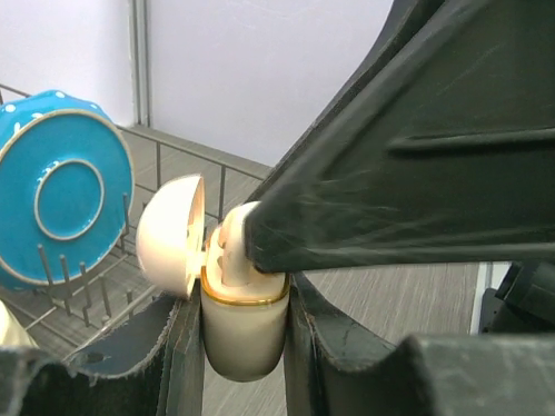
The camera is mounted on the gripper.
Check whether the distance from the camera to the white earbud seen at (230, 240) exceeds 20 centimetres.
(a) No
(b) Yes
(a) No

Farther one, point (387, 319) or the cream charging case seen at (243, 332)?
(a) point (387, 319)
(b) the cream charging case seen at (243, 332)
(a) point (387, 319)

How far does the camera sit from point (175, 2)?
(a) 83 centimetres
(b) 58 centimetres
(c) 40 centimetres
(a) 83 centimetres

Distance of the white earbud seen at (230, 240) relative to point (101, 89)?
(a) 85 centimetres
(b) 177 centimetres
(a) 85 centimetres

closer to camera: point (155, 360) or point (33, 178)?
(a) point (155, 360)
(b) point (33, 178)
(a) point (155, 360)

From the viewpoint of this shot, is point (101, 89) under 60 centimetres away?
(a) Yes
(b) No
(b) No

